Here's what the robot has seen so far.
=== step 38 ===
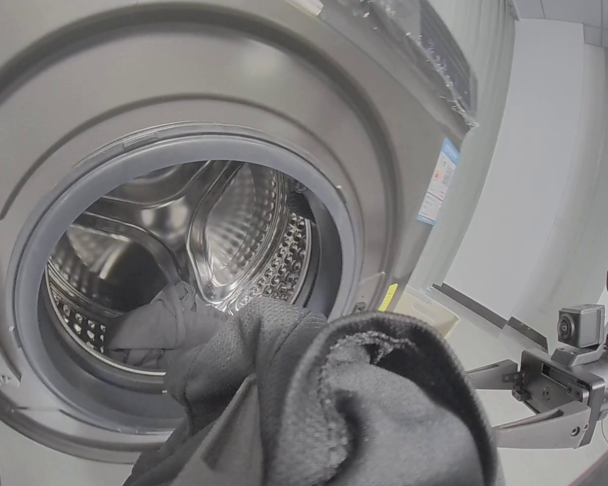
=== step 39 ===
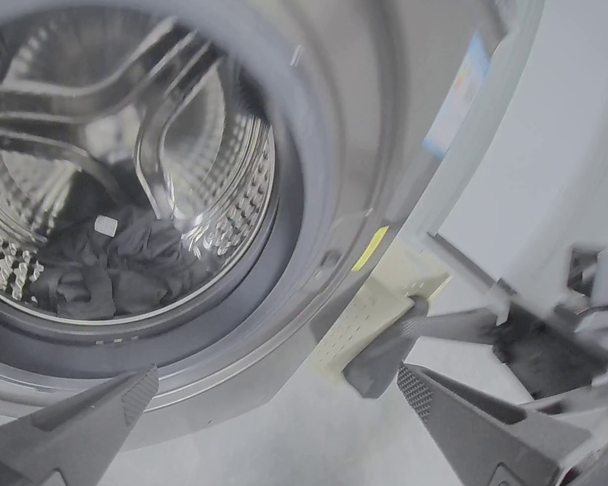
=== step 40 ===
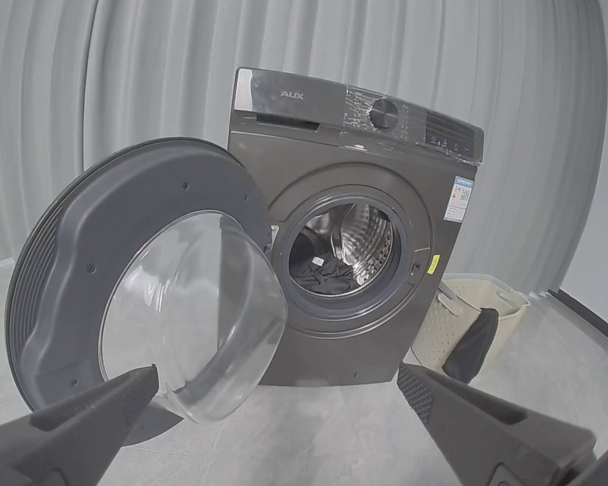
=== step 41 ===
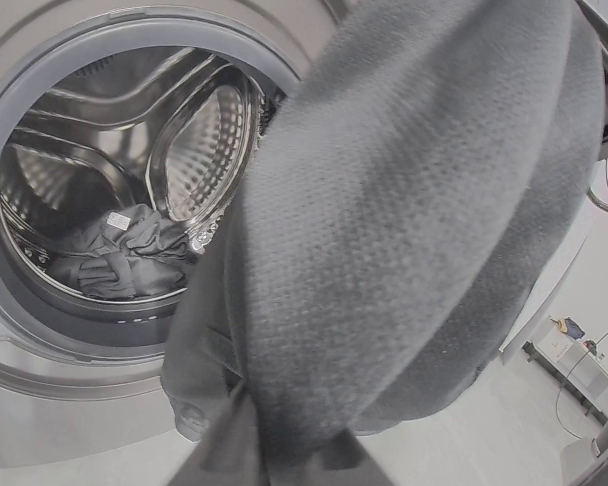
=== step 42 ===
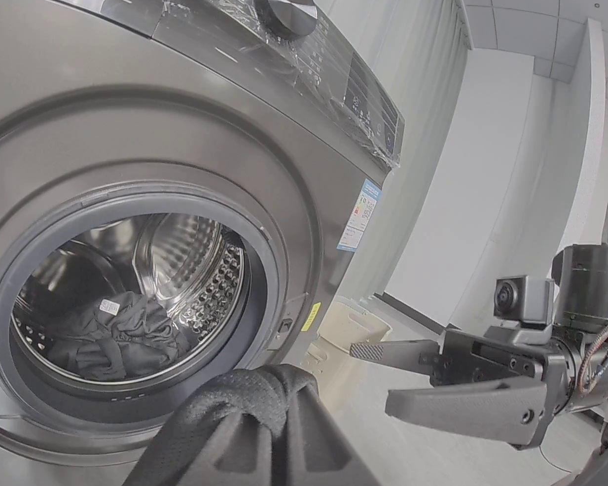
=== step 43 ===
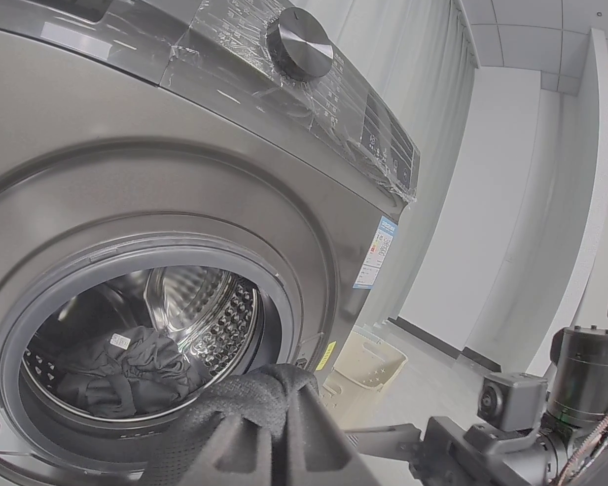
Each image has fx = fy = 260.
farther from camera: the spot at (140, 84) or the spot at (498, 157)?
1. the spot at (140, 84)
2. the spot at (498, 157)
2
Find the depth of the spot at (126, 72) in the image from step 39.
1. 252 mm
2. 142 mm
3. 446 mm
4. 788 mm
1
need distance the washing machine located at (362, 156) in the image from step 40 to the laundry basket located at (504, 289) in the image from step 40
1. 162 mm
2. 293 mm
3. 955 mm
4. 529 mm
3
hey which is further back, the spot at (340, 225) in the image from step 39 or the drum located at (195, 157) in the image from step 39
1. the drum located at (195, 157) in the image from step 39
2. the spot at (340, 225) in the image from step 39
1
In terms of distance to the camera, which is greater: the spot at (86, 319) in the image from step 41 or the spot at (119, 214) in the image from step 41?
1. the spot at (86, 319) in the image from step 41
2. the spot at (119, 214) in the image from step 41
2
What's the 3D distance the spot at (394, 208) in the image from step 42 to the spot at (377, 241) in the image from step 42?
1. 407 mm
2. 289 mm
2
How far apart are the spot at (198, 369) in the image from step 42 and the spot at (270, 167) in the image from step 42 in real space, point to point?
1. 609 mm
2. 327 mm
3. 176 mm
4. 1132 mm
2
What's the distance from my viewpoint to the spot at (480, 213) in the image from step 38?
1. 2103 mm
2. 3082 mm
1
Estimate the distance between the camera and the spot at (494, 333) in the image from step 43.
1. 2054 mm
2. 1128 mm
1
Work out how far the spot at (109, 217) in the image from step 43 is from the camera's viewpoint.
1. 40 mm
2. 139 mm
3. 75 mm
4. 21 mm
2
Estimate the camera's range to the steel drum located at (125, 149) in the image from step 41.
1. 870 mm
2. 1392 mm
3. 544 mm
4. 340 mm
4
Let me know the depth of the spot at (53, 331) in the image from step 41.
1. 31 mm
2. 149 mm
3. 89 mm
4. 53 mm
2
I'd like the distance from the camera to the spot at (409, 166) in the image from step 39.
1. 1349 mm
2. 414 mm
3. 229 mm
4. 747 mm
3
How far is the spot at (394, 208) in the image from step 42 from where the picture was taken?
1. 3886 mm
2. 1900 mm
2
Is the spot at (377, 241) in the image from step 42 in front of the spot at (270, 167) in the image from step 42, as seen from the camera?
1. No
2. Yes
1
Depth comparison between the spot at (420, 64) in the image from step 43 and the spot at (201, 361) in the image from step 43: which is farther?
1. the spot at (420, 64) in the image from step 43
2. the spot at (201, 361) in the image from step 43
1
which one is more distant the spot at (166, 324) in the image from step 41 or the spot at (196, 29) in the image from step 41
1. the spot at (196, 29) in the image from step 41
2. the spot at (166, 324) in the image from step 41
2
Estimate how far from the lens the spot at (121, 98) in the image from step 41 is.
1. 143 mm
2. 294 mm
2
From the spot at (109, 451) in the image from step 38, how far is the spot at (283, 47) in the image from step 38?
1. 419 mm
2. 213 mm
1
